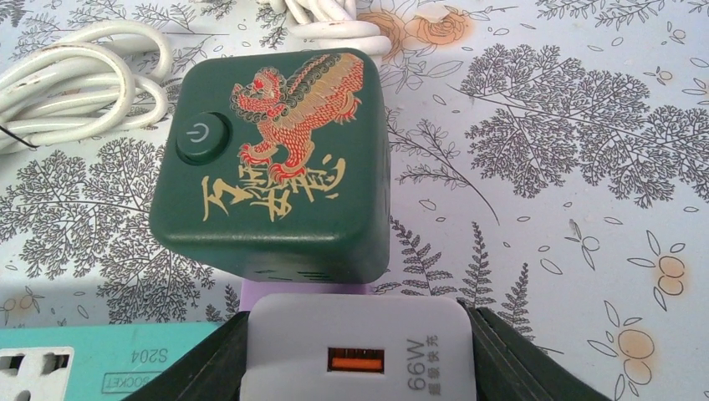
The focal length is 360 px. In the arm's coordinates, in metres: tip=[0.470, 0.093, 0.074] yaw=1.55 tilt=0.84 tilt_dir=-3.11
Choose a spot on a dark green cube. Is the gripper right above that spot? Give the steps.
Dark green cube: at (269, 209)
Going straight down, the gripper lands at: (363, 331)
Gap right in the picture ≈ -0.019 m
Gap up in the picture ≈ 0.025 m
Picture right, in the arm's axes = (cos(yaw), sin(yaw)) = (cos(1.55), sin(1.55)) = (0.021, 1.000)
Picture up, in the arm's axes = (-sin(yaw), cos(yaw)) = (-1.000, 0.021)
Move = gap right × picture right + gap up × picture up = -0.019 × (0.021, 1.000) + 0.025 × (-1.000, 0.021) = (-0.025, -0.018) m
Target = tip + move = (0.470, 0.093) + (-0.025, -0.018) = (0.445, 0.075) m
Distance to move = √((-0.025)² + (-0.018)²) = 0.031 m
Lined up (within 0.02 m)? 0.031 ≥ 0.02, so no
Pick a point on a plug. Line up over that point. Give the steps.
Plug: at (343, 347)
Going straight down, the gripper lands at: (363, 331)
Gap right in the picture ≈ -0.003 m
Gap up in the picture ≈ -0.005 m
Picture right, in the arm's axes = (cos(yaw), sin(yaw)) = (cos(1.55), sin(1.55)) = (0.021, 1.000)
Picture up, in the arm's axes = (-sin(yaw), cos(yaw)) = (-1.000, 0.021)
Move = gap right × picture right + gap up × picture up = -0.003 × (0.021, 1.000) + (-0.005) × (-1.000, 0.021) = (0.005, -0.003) m
Target = tip + move = (0.470, 0.093) + (0.005, -0.003) = (0.475, 0.090) m
Distance to move = √(0.005² + (-0.003)²) = 0.006 m
Lined up already (within 0.02 m)? 0.006 < 0.02, so yes
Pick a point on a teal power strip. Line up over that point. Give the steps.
Teal power strip: at (124, 352)
Going straight down, the gripper lands at: (363, 331)
Gap right in the picture ≈ -0.093 m
Gap up in the picture ≈ -0.006 m
Picture right, in the arm's axes = (cos(yaw), sin(yaw)) = (cos(1.55), sin(1.55)) = (0.021, 1.000)
Picture up, in the arm's axes = (-sin(yaw), cos(yaw)) = (-1.000, 0.021)
Move = gap right × picture right + gap up × picture up = -0.093 × (0.021, 1.000) + (-0.006) × (-1.000, 0.021) = (0.004, -0.093) m
Target = tip + move = (0.470, 0.093) + (0.004, -0.093) = (0.474, 0.000) m
Distance to move = √(0.004² + (-0.093)²) = 0.093 m
Lined up already (within 0.02 m)? 0.093 ≥ 0.02, so no
